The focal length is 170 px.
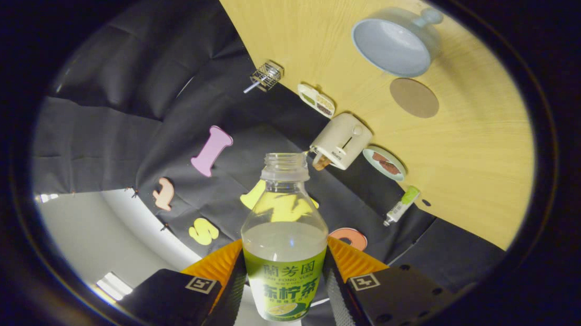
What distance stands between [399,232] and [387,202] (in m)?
0.299

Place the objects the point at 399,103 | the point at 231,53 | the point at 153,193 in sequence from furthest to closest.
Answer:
the point at 153,193, the point at 231,53, the point at 399,103

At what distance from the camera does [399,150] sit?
0.505 meters

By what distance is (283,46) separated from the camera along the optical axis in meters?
0.401

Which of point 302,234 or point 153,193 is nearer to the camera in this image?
point 302,234

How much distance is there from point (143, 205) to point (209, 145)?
0.940 m

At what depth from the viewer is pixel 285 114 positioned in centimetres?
75.3

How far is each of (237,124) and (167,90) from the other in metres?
0.510

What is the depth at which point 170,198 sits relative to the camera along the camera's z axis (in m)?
0.858

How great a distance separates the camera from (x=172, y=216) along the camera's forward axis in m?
0.901

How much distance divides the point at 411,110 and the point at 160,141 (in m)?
1.183

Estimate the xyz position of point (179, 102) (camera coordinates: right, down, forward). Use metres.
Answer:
(-0.629, -0.405, 0.754)

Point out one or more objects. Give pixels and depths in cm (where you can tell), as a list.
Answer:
- cup [395, 45]
- coaster [414, 98]: 24.9 cm
- uncapped juice bottle [284, 247]: 8.6 cm

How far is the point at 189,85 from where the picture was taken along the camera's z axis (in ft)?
2.398

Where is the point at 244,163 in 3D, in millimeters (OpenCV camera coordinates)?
(-224, -1, 804)

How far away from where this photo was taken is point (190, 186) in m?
0.843

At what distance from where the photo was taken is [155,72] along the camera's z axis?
501 mm
